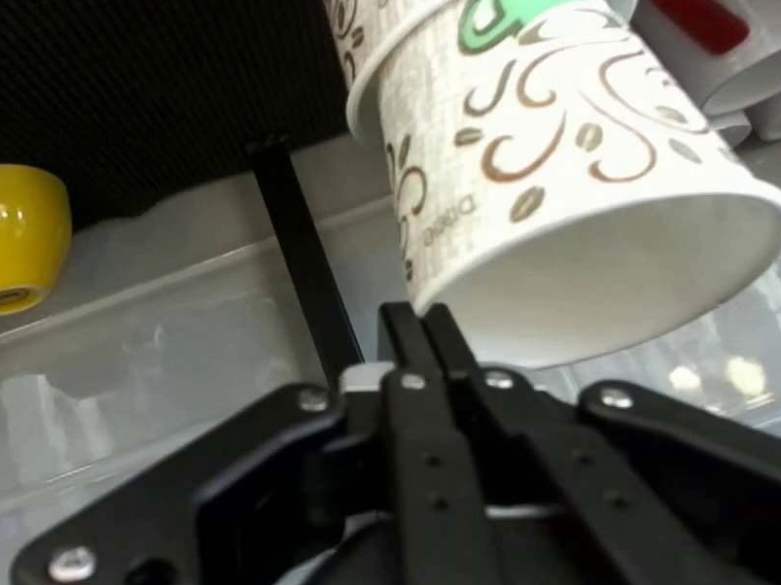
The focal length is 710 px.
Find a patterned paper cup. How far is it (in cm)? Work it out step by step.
Position in the image: (581, 268)
Edges: (403, 42), (673, 328)
Size in the image = √((673 - 403)² + (328 - 42)²) = 393 px
Real size ≈ 10.1 cm
Distance = focal length · real size / size in the image = 710 · 10.1 / 393 = 18.2 cm
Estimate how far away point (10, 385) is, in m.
0.468
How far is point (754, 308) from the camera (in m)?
0.454
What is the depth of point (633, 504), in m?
0.088
